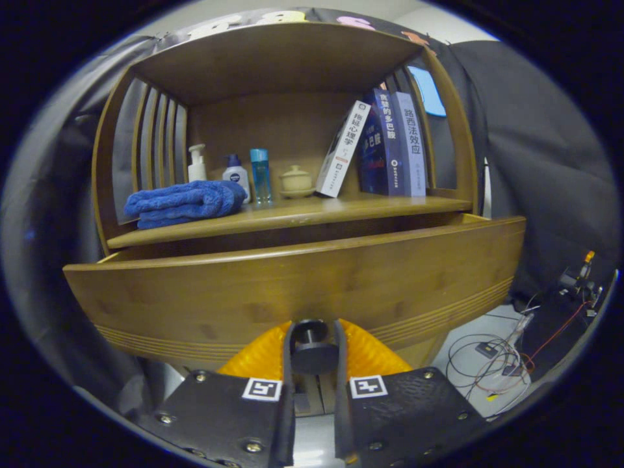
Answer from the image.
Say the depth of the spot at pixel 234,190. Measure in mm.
The spot at pixel 234,190 sits about 303 mm away.

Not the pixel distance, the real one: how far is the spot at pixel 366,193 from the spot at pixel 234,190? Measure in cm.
Around 29.8 cm.

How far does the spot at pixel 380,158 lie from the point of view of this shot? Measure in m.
0.382 m, roughly.

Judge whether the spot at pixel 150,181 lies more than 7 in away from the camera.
Yep

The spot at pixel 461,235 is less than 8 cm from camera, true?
Nope

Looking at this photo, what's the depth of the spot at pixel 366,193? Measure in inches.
18.7 in from the camera.

